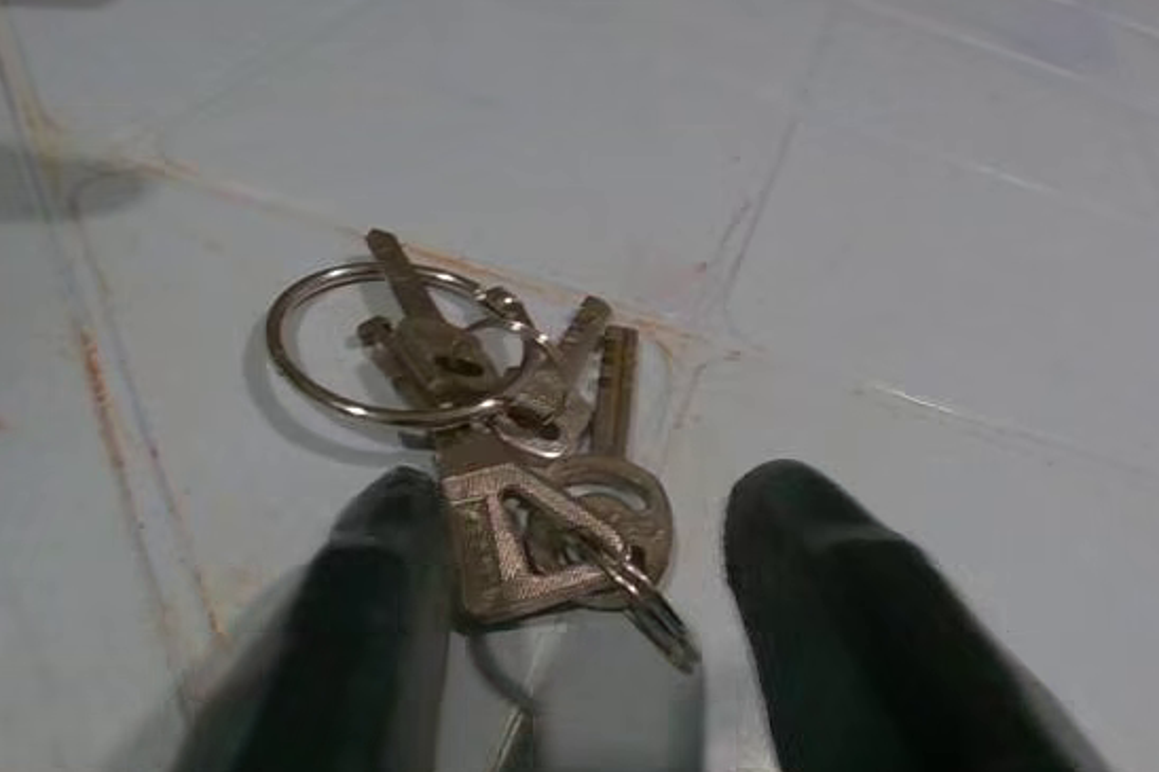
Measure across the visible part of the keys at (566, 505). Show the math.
Actual span ≈ 8.6 cm
Edges: (371, 231), (683, 669)
Span in pixels = √((683 - 371)² + (669 - 231)²) = 538 px
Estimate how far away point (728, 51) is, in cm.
22.5
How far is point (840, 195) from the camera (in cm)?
19.1
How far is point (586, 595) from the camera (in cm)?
11.6
